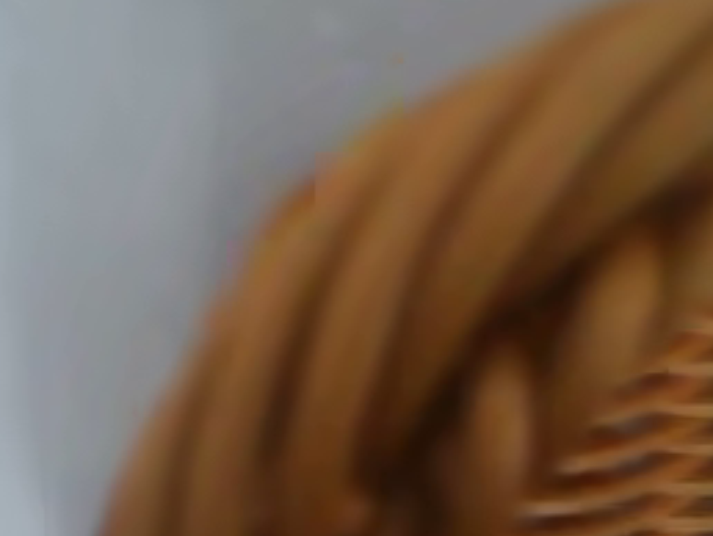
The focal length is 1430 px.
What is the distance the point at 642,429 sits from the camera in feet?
0.591

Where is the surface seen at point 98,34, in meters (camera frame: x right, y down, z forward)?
(-0.030, -0.027, 0.165)

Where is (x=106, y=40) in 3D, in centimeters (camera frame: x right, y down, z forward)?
(-2.9, -2.6, 16.6)

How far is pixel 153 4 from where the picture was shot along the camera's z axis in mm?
166

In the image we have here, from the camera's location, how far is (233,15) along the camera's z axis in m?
0.169

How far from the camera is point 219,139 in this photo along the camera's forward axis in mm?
174

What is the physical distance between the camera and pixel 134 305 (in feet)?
0.586

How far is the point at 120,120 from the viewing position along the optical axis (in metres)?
0.170

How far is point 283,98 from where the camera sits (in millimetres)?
174

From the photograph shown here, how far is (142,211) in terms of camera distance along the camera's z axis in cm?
17.4

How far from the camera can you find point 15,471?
18.2cm
